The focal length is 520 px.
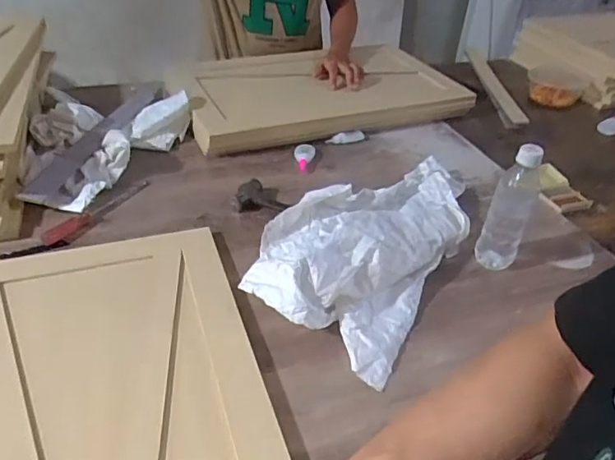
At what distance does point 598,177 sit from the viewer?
1.058 meters

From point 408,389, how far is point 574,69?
1.099 m

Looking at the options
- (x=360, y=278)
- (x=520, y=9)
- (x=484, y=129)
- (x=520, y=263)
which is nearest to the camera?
(x=360, y=278)

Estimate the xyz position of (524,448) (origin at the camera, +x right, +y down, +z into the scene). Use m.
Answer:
(0.156, 0.157, 0.372)

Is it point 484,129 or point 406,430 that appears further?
point 484,129

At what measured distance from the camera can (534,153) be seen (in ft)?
2.250

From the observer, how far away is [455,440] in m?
0.378

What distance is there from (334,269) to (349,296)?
4.0cm

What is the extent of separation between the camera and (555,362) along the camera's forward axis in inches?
14.44

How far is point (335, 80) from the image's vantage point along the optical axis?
1198 millimetres

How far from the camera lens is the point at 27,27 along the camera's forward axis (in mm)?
1146

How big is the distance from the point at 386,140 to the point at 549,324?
82.8cm

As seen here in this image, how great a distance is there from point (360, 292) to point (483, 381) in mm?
307

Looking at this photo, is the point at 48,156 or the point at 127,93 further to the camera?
the point at 127,93

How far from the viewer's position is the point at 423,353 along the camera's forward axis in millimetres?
658

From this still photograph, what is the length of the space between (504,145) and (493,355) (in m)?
0.869

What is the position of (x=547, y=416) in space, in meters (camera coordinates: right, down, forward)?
(0.170, 0.133, 0.367)

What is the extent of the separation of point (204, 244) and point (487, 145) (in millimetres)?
699

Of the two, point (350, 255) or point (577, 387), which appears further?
point (350, 255)

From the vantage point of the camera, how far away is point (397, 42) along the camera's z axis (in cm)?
263.1

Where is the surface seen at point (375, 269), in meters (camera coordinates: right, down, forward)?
(0.091, 0.054, 0.695)

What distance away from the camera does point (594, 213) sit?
931mm

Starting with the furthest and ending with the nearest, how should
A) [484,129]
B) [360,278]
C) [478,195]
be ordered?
[484,129] > [478,195] > [360,278]
